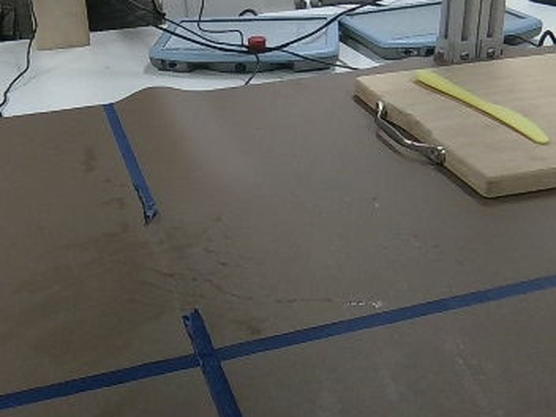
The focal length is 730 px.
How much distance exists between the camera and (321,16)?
4.210ft

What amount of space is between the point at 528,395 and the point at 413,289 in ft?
0.308

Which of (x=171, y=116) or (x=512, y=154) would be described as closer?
(x=512, y=154)

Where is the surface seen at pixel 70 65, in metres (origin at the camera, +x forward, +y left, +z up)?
(1.169, 0.339, 0.233)

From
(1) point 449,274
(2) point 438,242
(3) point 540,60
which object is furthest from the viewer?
(3) point 540,60

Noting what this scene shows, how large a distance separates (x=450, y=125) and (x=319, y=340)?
0.277m

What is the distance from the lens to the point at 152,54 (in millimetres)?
1127

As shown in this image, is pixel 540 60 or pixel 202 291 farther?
pixel 540 60

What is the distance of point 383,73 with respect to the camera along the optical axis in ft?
2.518

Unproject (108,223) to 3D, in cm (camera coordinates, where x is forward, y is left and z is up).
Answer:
(50.8, 11.9, -1.1)

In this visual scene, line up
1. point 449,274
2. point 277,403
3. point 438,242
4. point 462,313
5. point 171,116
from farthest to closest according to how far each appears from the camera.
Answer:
1. point 171,116
2. point 438,242
3. point 449,274
4. point 462,313
5. point 277,403

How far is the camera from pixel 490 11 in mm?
783

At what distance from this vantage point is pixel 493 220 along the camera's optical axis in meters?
0.509

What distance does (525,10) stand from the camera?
143.1 centimetres

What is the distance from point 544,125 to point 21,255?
1.364 feet

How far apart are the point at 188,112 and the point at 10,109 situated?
0.424 metres

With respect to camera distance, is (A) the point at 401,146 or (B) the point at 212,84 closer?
(A) the point at 401,146

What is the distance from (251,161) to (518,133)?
0.212m

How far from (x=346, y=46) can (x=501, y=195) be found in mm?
740

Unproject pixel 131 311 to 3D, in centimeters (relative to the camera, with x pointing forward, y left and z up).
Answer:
(41.9, 8.3, -5.9)

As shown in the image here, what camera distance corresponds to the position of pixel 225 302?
1.400 feet

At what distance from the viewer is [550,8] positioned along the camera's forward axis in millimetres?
1432

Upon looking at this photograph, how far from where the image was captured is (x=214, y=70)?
44.10 inches
